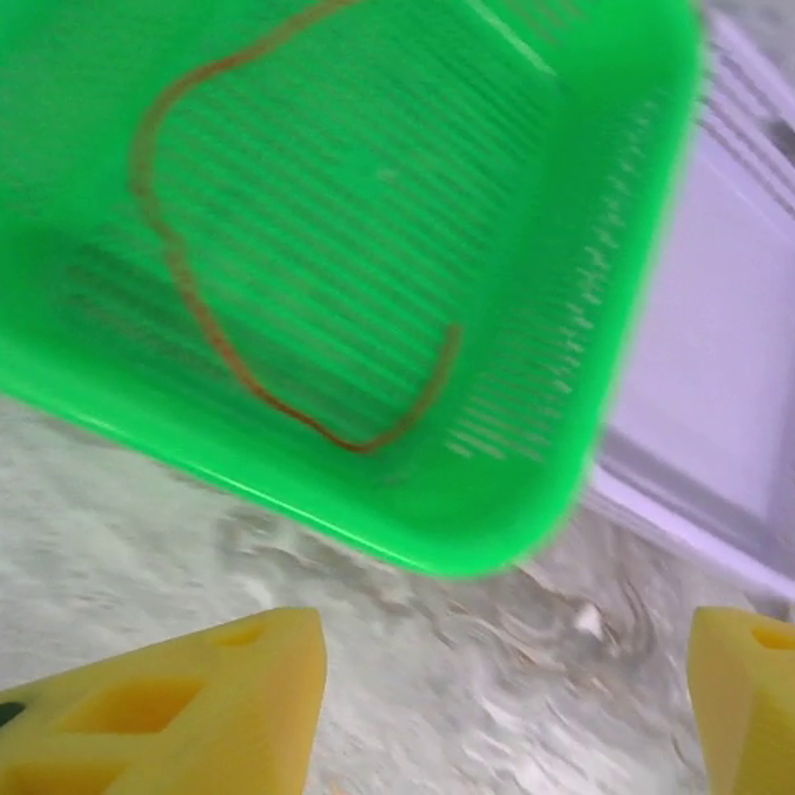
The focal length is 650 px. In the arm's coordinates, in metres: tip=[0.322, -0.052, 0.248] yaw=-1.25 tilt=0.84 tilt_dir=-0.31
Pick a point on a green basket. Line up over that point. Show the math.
Green basket: at (505, 216)
Spot straight below the gripper: (210, 565)
Offset right in the image ≈ 0.152 m
Offset up in the image ≈ 0.206 m
Image right, in the arm's axes = (cos(yaw), sin(yaw)) = (cos(-1.25), sin(-1.25)) = (0.315, -0.949)
Image up, in the arm's axes = (-sin(yaw), cos(yaw)) = (0.949, 0.315)
Move = offset right · image right + offset up · image up = 0.152 · (0.315, -0.949) + 0.206 · (0.949, 0.315) = (0.243, -0.079) m
New position = tip + move = (0.322, -0.052) + (0.243, -0.079) = (0.565, -0.131) m
Distance to move = √(0.243² + (-0.079)²) = 0.256 m
Lined up to begin with (within 0.02 m)? 0.256 ≥ 0.02, so no
